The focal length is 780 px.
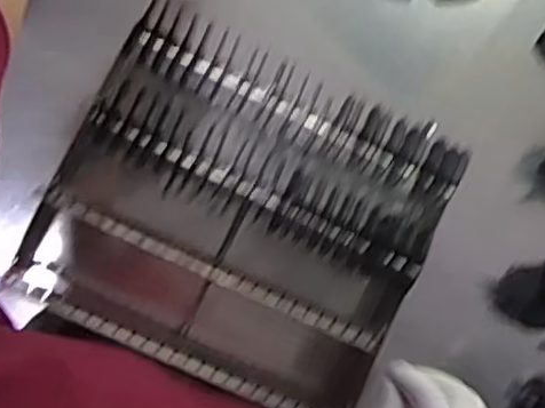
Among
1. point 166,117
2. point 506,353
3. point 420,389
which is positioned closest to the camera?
point 420,389

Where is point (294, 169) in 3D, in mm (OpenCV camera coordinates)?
(18, -28, 634)

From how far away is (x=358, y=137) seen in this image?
64.3 centimetres

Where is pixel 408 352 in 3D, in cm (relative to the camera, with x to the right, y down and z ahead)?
(12.8, 14.0, 72.6)

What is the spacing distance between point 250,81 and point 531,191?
351 mm

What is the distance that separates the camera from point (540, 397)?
0.714m

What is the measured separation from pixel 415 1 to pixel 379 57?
2.61 inches

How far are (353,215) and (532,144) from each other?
0.833 feet

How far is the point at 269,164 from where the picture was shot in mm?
630

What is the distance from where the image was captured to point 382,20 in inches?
29.20

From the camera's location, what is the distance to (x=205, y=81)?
0.621m

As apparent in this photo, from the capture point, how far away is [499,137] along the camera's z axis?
773 mm

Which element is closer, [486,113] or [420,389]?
[420,389]

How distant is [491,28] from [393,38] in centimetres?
10.2

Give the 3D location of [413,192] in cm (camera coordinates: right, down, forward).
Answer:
(11.9, -1.0, 65.1)

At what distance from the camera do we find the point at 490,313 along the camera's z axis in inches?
29.20

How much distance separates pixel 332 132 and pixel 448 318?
0.754ft

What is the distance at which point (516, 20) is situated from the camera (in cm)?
76.2

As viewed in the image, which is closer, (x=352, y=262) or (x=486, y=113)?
(x=352, y=262)

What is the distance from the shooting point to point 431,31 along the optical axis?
754 mm

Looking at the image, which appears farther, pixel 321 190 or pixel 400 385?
pixel 321 190

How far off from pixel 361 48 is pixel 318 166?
16.2cm

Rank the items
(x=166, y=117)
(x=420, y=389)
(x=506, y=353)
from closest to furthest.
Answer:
1. (x=420, y=389)
2. (x=166, y=117)
3. (x=506, y=353)
